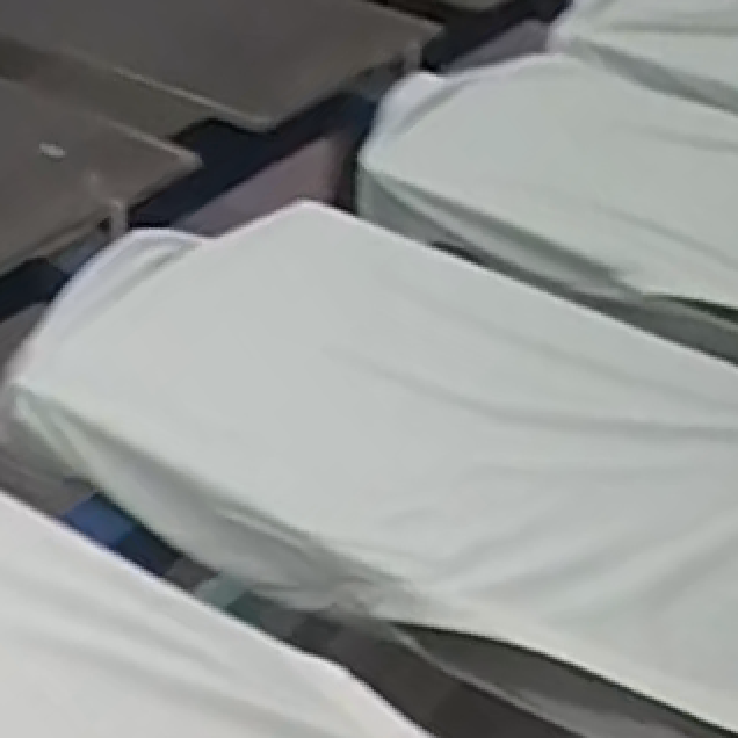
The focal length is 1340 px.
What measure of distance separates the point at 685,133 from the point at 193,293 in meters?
0.650

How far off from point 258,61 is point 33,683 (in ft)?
3.903

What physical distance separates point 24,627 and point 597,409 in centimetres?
51.3

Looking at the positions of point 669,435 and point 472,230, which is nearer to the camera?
point 669,435

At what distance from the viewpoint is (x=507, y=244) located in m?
1.331

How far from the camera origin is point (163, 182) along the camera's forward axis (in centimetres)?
138.4

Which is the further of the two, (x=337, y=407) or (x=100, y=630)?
(x=337, y=407)

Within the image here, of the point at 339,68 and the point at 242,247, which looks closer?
the point at 242,247

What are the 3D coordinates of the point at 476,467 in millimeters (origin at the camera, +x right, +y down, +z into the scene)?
(86, 79, 1065)

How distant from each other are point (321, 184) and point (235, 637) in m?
0.683

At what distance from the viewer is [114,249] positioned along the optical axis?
47.47 inches

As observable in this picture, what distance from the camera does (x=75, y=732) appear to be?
2.490 feet

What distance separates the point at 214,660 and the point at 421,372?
14.88 inches

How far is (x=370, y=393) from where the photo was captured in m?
1.088

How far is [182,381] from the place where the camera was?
1119mm

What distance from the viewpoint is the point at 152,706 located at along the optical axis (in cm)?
77.5

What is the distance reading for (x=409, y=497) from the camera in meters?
1.065

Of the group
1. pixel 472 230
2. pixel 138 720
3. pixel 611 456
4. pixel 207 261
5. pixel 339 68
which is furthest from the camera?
pixel 339 68

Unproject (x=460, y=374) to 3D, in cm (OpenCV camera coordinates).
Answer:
(7.6, 0.5, 111.2)

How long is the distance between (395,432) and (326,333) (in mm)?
130

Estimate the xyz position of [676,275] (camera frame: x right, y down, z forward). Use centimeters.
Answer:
(29.0, -8.8, 127.7)

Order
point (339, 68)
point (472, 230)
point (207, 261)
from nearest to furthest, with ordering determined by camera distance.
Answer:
point (207, 261), point (472, 230), point (339, 68)

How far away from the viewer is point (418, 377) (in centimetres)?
110.3
